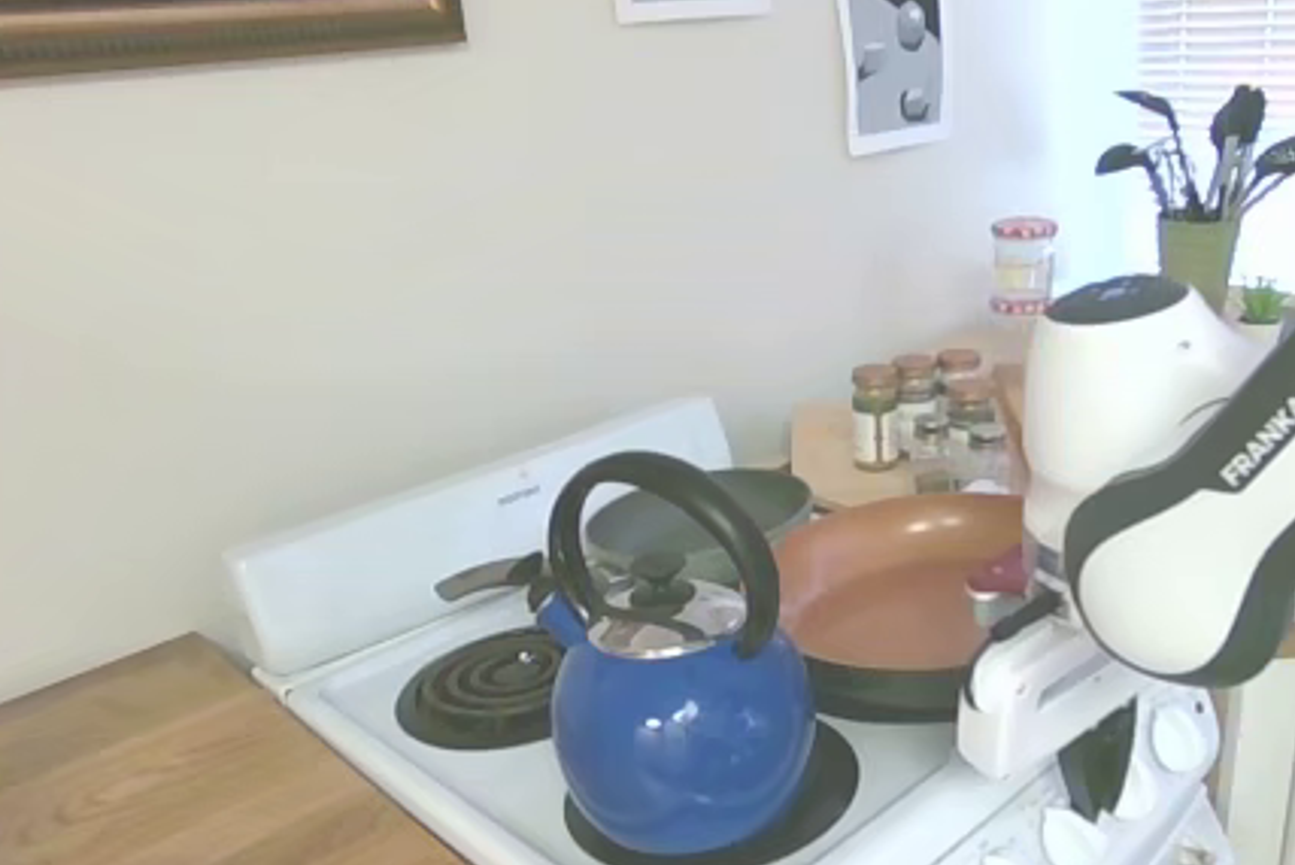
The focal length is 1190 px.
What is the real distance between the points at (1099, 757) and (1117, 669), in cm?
7.0
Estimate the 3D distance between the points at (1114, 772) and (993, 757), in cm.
13.2
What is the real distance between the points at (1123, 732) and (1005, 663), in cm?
14.1
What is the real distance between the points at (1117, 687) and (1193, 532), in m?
0.240
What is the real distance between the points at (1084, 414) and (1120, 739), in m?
0.245
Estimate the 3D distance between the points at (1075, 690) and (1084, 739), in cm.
5.8
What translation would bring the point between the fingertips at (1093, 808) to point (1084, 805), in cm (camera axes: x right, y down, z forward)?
-0.8, -0.4, -0.9
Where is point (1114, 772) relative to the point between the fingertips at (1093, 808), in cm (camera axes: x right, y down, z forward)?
0.6, -2.9, -2.5
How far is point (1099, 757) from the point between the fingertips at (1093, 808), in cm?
6.0
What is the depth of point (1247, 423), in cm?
43.5
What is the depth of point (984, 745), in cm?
64.0
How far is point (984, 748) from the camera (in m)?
0.641
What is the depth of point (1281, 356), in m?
0.423
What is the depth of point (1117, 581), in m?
0.485
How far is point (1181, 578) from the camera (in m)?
0.467
